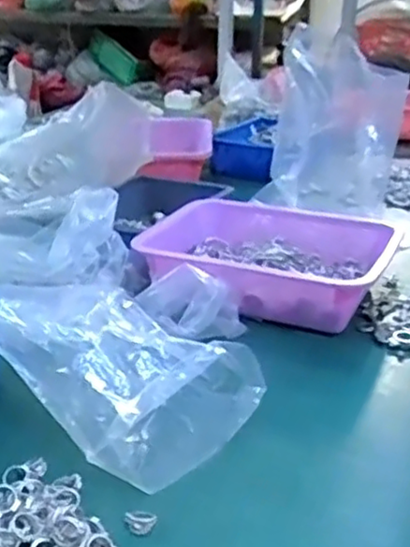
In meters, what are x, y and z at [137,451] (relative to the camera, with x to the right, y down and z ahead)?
(-0.060, 0.157, 0.578)

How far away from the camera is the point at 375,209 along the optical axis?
43.55 inches

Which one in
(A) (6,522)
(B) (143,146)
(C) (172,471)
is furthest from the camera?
(B) (143,146)

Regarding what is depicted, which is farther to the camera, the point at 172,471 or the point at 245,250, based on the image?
the point at 245,250

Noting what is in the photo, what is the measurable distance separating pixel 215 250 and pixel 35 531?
1.770 ft

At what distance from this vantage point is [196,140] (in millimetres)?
1283

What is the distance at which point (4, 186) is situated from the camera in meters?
1.107

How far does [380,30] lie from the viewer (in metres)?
1.803

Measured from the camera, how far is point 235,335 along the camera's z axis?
0.774 metres

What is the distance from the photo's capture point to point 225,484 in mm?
553

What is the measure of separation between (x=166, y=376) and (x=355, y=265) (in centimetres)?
38.4

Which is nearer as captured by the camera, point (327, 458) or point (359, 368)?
point (327, 458)

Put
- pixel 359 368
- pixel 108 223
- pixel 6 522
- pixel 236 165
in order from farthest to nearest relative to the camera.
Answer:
pixel 236 165 > pixel 108 223 > pixel 359 368 > pixel 6 522

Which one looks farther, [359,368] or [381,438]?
[359,368]

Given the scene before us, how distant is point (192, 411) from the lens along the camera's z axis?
0.638m

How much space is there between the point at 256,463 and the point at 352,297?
0.227 meters

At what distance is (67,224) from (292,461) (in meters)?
0.432

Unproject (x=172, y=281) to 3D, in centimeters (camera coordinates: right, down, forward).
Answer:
(-3.8, 1.1, 79.1)

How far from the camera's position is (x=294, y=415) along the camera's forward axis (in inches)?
25.44

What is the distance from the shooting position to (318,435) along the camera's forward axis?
0.621m

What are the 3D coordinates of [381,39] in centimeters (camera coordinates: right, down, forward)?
(45.2, -59.3, 182.8)

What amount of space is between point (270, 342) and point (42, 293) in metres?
0.260

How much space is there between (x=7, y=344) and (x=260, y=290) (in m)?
0.292
